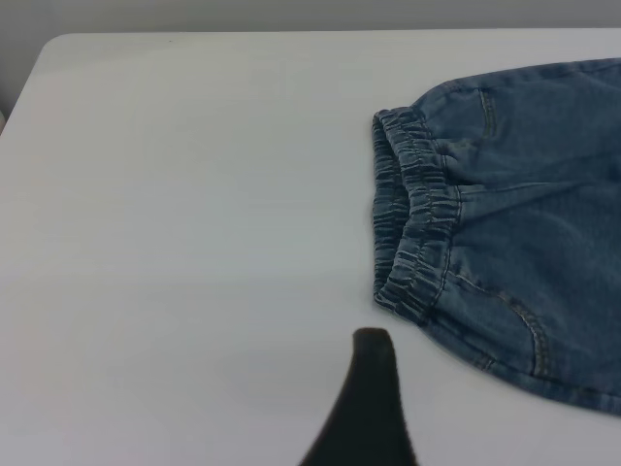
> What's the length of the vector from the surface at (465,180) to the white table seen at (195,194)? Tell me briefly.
roughly 0.250 m
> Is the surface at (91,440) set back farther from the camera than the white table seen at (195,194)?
No.
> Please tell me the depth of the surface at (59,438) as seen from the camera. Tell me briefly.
Roughly 0.425 m.
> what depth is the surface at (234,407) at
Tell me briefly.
Around 0.436 m.
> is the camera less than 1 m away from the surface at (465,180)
Yes.
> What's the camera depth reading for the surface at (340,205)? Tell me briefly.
Somewhere near 0.548 m.
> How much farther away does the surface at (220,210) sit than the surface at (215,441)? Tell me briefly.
By about 0.126 m.
